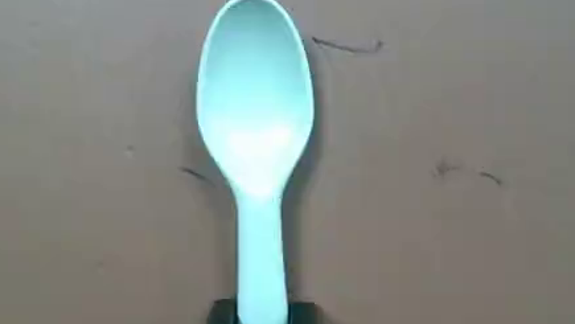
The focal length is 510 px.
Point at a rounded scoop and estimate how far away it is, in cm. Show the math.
Position in the image: (254, 85)
Edges: (197, 94), (312, 94)
Size in the image = 312 - 197 = 115 px
Actual size ≈ 3.3 cm
Depth = focal length × actual size / size in the image = 510 × 3.3 / 115 = 14.6 cm
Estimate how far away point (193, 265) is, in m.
0.156
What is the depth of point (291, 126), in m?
0.150
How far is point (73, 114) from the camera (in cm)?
15.4
